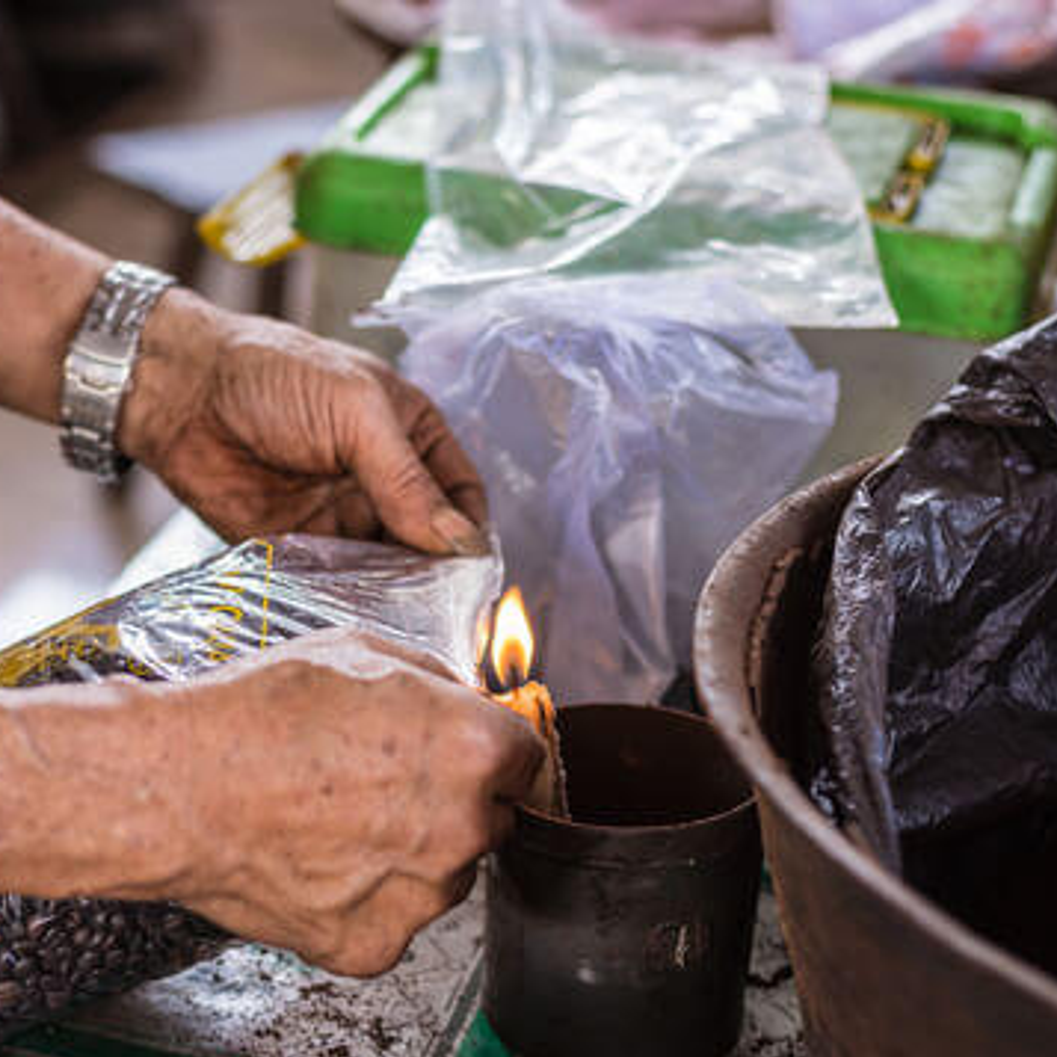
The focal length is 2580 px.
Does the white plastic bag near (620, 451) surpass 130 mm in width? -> Yes.
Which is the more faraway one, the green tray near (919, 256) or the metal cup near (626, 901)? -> The green tray.
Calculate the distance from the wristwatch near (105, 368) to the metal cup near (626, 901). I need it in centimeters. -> 32.4 cm.
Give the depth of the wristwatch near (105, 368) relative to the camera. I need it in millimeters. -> 1010 mm.
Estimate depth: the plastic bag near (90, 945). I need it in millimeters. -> 844 mm.
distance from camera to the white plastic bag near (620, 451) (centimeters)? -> 99.8 cm.
